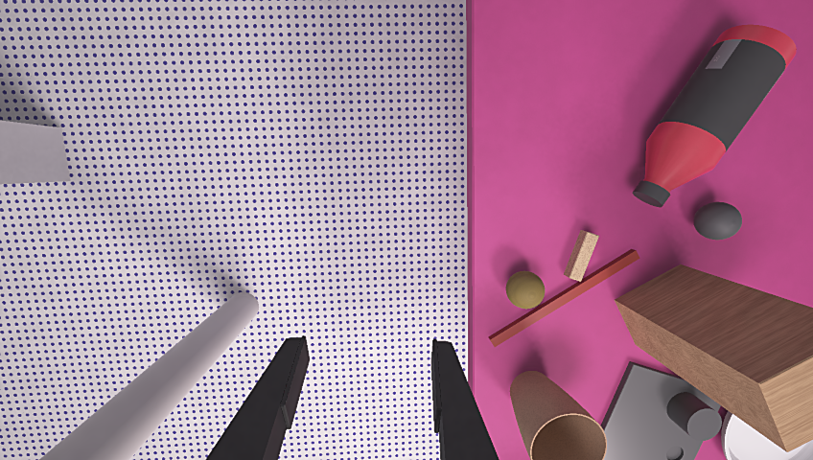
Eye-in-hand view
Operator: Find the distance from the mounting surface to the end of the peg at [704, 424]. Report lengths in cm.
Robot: ~3 cm
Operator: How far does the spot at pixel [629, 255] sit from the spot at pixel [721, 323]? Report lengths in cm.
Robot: ~11 cm
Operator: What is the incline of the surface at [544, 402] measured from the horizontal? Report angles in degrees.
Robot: ~85°
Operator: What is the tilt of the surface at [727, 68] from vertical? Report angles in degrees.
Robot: ~42°
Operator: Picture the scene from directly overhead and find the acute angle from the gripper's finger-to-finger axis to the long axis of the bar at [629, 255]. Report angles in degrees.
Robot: ~34°
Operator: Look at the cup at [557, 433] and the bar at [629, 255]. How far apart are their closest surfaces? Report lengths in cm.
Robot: ~5 cm
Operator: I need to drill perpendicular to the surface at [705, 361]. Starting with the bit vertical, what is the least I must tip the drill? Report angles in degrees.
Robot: ~90°
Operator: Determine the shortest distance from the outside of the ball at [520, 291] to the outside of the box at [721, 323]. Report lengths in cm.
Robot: ~9 cm
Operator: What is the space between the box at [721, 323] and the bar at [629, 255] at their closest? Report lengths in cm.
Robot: ~3 cm
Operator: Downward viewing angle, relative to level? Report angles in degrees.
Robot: ~80°
